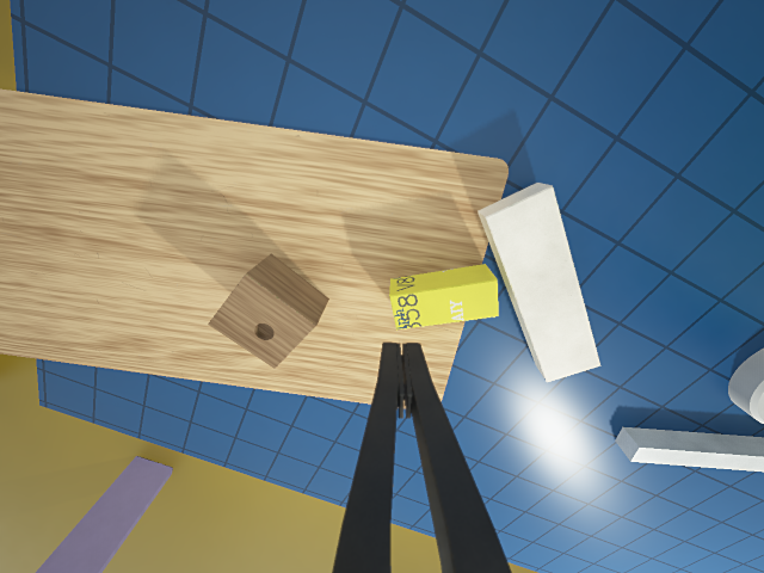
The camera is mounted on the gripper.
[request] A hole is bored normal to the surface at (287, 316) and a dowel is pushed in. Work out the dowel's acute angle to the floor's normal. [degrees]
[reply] 0°
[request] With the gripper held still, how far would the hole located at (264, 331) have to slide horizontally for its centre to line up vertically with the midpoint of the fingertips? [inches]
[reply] 4.1 in
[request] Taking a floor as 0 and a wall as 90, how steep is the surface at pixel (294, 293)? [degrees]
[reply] 90°
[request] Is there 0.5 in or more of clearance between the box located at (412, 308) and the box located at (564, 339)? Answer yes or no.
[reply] No
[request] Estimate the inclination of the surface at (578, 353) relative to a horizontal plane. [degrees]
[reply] 0°
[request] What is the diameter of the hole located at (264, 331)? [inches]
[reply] 0.6 in
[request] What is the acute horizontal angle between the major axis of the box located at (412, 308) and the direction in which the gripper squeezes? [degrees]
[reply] 12°
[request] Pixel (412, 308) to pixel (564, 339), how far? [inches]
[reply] 4.9 in
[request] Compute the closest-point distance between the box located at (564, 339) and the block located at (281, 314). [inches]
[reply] 5.5 in
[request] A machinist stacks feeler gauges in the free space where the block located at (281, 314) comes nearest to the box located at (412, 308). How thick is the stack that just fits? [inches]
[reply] 2.2 in
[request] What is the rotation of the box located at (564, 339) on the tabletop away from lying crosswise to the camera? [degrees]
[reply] 62°
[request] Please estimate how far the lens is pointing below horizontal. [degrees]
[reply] 65°
